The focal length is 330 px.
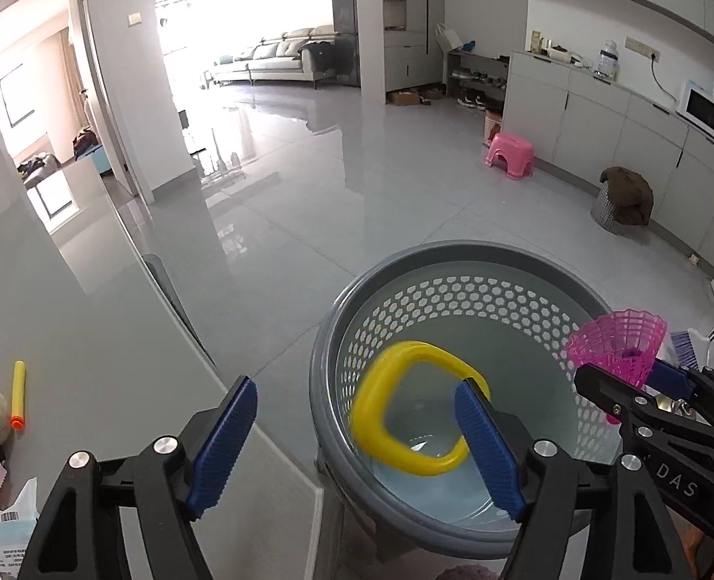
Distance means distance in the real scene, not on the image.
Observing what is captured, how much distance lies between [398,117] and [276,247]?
1979 mm

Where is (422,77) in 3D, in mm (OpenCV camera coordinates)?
(752, -2462, 3133)

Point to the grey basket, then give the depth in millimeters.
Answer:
(335,324), 234 millimeters

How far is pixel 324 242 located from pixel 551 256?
1.070 m

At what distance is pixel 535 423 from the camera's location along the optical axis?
12.27 inches

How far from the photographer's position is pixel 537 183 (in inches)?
71.06

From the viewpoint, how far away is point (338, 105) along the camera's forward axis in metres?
3.036

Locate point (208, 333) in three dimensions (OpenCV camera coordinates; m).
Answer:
(-0.555, 0.161, 1.127)

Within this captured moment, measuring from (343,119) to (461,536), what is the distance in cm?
304.5

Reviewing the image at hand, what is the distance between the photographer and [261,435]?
156 millimetres

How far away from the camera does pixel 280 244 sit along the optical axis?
1.463 meters

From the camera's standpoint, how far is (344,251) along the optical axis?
4.582 feet

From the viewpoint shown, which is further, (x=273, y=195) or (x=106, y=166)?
(x=106, y=166)

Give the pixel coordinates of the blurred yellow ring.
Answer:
[384, 403]

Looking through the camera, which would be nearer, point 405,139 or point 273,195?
point 273,195

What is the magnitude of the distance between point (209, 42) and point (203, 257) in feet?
19.136

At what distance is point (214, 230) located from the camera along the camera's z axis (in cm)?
158.5

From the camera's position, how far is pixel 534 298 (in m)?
0.294
